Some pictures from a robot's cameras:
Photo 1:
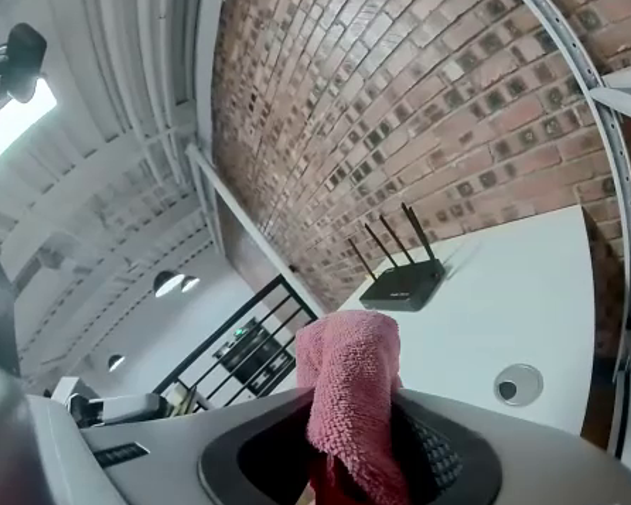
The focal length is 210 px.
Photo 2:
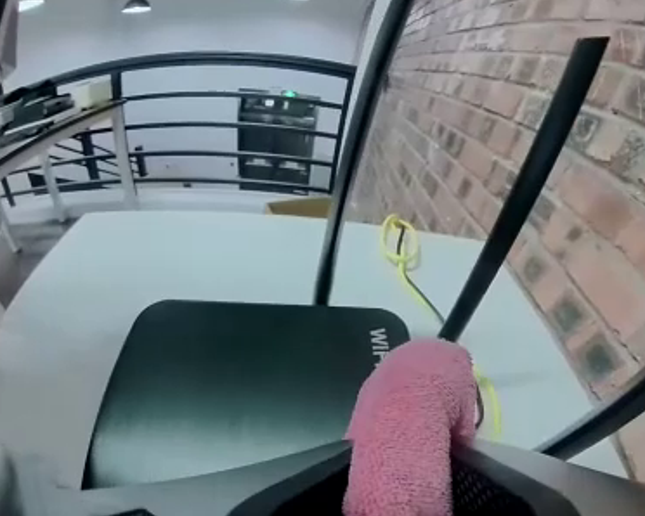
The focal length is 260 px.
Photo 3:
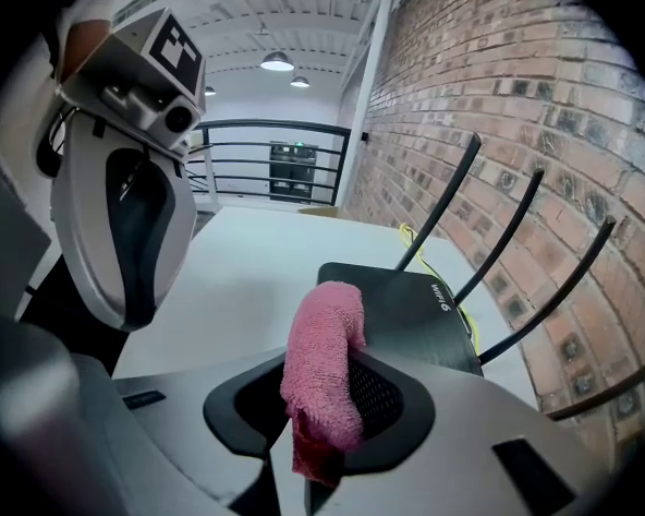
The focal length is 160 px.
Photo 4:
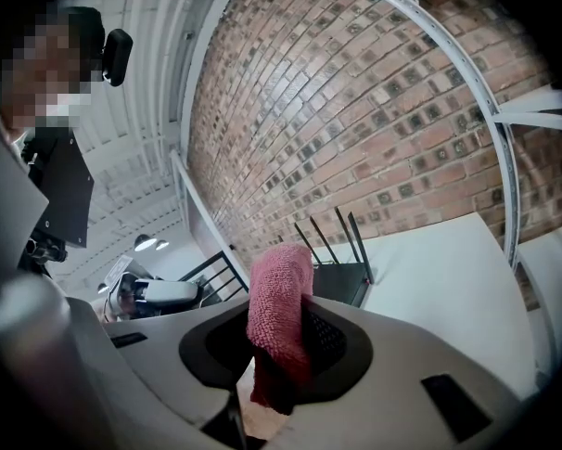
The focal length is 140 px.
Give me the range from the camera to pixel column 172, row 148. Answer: roughly 164.5 cm
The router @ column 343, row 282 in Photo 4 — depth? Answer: roughly 35.7 cm
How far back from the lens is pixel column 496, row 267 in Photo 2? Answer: roughly 10.4 cm
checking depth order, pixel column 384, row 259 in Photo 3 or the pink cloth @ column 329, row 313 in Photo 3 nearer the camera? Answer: the pink cloth @ column 329, row 313 in Photo 3
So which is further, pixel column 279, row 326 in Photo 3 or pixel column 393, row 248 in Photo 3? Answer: pixel column 393, row 248 in Photo 3
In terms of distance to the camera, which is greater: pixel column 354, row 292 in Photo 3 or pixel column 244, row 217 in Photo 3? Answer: pixel column 244, row 217 in Photo 3
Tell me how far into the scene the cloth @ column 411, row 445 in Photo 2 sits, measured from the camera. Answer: roughly 6.5 cm
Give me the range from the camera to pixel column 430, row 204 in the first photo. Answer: roughly 68.9 cm
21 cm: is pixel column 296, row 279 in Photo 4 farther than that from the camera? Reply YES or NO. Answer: NO
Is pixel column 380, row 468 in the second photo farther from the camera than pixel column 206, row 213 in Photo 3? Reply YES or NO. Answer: NO
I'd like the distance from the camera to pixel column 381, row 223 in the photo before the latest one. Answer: roughly 91.4 cm
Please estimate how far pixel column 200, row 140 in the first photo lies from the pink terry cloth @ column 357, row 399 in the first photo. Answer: roughly 271.0 cm
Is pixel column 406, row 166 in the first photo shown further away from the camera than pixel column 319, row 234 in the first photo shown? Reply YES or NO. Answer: NO
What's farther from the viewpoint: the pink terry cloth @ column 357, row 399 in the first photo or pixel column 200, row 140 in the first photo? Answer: pixel column 200, row 140 in the first photo
